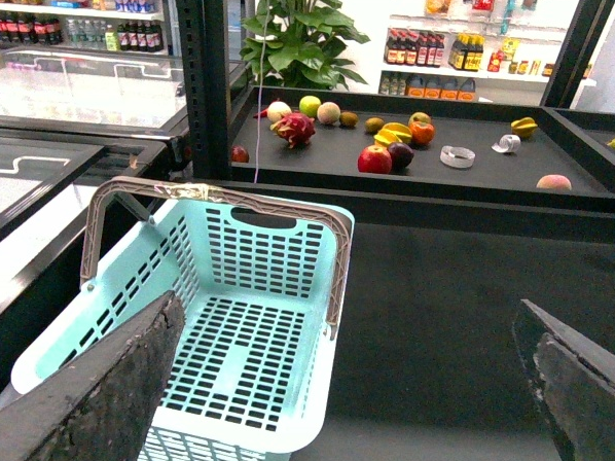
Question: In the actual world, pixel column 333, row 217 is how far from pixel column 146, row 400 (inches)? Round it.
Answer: 13 inches.

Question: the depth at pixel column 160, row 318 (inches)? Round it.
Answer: 3 inches.

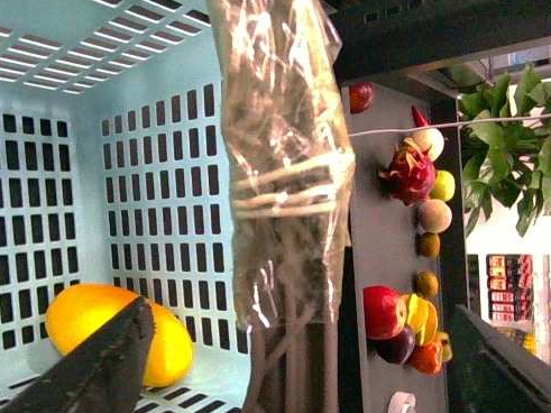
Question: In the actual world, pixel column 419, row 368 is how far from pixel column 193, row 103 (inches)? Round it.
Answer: 37 inches.

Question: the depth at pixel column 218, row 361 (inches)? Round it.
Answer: 13 inches.

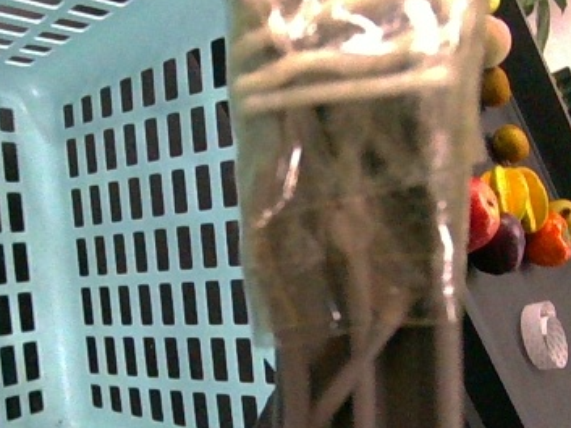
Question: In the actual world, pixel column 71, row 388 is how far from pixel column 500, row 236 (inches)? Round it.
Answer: 26 inches.

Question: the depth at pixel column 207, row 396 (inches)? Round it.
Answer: 12 inches.

